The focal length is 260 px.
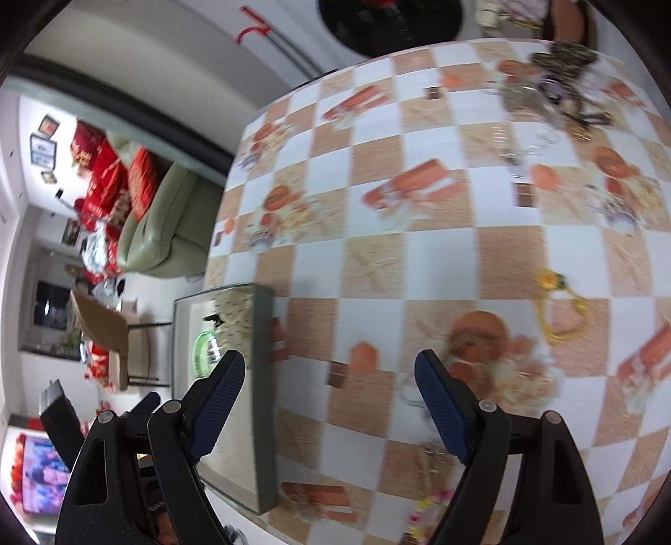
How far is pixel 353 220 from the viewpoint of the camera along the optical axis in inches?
10.42

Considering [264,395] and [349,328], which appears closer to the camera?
[349,328]

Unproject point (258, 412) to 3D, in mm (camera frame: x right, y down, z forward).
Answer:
(-77, 137, 250)

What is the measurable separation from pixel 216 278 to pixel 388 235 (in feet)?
0.903

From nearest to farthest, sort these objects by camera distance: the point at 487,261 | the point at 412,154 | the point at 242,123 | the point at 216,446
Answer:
the point at 487,261 → the point at 412,154 → the point at 216,446 → the point at 242,123

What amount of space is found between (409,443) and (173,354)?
1.223ft

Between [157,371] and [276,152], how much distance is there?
2.002 metres

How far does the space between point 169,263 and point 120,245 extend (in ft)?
2.056

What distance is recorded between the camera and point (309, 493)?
0.726 ft

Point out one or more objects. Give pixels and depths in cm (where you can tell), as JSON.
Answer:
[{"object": "tray", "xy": [262, 377], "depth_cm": 26.7}, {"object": "yellow chain", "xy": [562, 310]}]

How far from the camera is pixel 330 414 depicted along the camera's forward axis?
23.3 centimetres

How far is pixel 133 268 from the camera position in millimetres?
1201

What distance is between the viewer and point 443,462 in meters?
0.165

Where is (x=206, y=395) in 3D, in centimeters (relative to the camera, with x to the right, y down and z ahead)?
(-4.4, 3.9, 7.8)

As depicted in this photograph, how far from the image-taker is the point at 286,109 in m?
0.382

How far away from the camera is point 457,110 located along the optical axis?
21.7 cm

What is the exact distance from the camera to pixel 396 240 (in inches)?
9.23

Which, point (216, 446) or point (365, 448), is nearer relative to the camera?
point (365, 448)
